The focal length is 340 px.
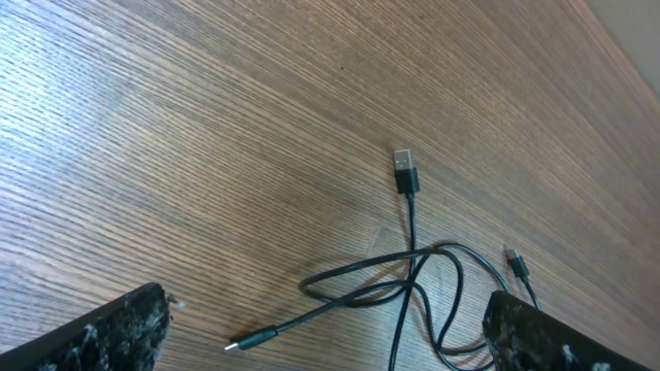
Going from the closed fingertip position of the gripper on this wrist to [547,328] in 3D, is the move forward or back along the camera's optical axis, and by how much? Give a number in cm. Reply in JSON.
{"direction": "back", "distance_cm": 2.4}

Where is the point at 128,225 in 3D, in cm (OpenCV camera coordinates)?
(-9.9, 1.9, 16.2)

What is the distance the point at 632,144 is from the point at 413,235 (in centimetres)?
30.6

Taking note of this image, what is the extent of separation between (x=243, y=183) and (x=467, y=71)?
0.19 m

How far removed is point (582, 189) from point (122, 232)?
0.38m

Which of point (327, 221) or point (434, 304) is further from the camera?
point (434, 304)

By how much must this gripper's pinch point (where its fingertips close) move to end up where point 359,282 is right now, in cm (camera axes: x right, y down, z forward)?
(1.9, 2.9, 12.2)

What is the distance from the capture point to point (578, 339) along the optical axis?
0.215 feet

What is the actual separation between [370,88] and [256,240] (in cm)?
12.0

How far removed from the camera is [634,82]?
0.35 m

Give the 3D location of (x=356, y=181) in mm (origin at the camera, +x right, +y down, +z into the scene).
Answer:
(16, -3, 215)

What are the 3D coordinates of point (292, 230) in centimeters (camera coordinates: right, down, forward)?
(-2.3, 2.6, 19.7)

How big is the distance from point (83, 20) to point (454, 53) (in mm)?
227

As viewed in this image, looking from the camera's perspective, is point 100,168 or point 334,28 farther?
point 334,28

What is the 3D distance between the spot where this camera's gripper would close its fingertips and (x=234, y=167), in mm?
110

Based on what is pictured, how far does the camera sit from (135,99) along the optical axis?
0.16m

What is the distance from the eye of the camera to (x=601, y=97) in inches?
12.99

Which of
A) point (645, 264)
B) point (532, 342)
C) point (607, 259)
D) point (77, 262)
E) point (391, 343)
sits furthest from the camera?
point (645, 264)

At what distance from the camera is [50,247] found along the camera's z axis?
149 millimetres

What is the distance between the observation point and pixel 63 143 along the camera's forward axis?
0.15 meters

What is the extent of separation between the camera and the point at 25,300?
0.15 m

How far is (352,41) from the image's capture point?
0.21 m

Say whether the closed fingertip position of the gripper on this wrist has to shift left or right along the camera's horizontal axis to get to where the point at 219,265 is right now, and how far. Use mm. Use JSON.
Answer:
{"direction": "left", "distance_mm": 59}

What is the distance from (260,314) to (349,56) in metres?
0.17

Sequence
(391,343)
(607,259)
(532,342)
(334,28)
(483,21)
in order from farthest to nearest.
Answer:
(607,259)
(483,21)
(391,343)
(334,28)
(532,342)

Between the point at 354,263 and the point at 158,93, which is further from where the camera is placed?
the point at 354,263

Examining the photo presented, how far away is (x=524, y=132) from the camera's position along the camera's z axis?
28.2cm
